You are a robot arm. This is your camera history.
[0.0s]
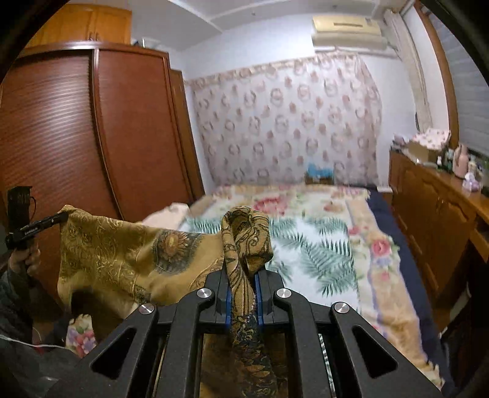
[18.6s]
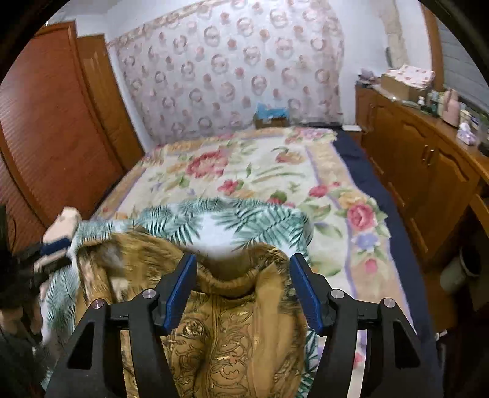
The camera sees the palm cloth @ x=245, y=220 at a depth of 0.28 m.
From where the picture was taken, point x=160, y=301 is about 0.07 m away.
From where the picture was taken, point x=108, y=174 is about 1.05 m away.
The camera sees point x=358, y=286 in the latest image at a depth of 0.40 m.
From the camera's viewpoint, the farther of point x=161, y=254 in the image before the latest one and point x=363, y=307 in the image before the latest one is point x=363, y=307 in the image before the latest one.
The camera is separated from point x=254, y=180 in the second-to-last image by 2.41 m.
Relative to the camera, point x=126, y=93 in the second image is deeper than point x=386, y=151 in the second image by 0.44 m.
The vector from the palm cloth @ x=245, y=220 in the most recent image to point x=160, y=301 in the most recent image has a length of 0.22 m.
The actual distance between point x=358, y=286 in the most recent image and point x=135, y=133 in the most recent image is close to 2.39 m.
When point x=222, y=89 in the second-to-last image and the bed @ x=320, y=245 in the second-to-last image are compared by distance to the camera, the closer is the bed @ x=320, y=245 in the second-to-last image.
